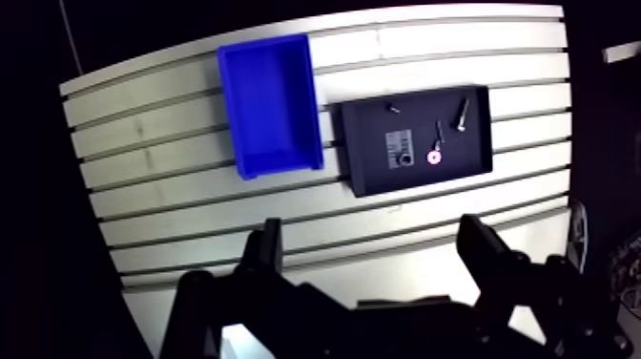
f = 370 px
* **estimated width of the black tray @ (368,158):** 131mm
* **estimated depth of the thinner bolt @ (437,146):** 489mm
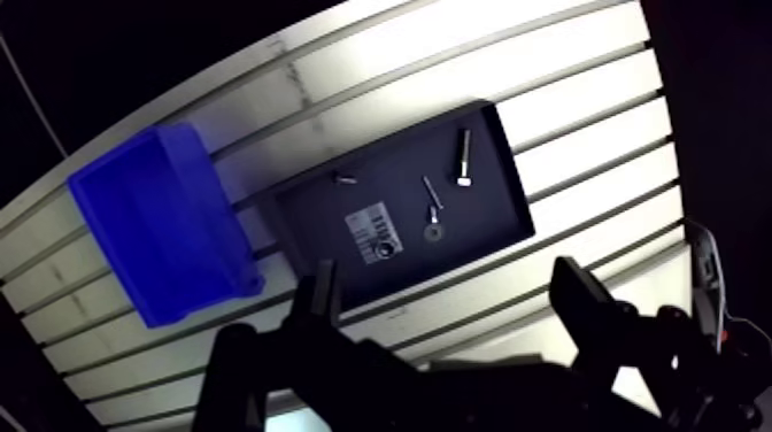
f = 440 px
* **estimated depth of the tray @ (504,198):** 384mm
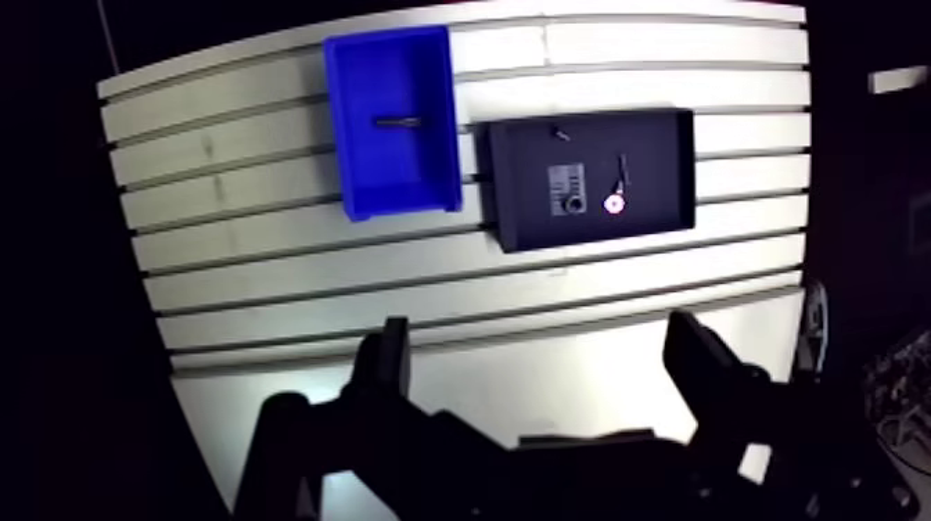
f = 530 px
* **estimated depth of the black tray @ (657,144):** 508mm
